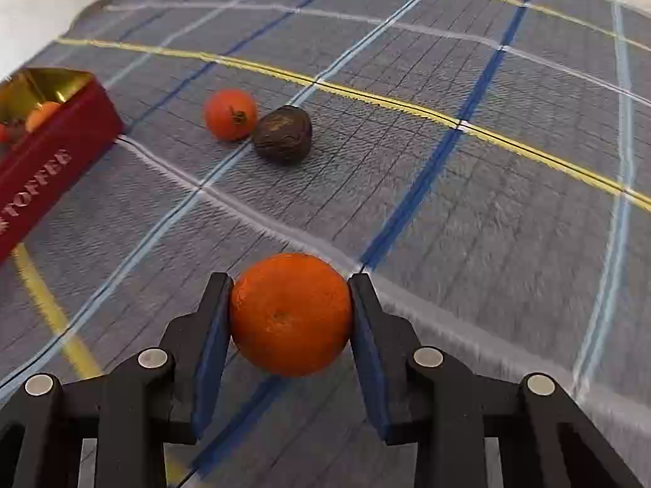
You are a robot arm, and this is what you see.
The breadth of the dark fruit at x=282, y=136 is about 32 mm.
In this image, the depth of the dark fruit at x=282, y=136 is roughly 201 mm.
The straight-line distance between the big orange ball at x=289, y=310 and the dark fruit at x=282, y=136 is 114 mm.
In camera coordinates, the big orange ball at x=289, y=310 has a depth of 103 mm.
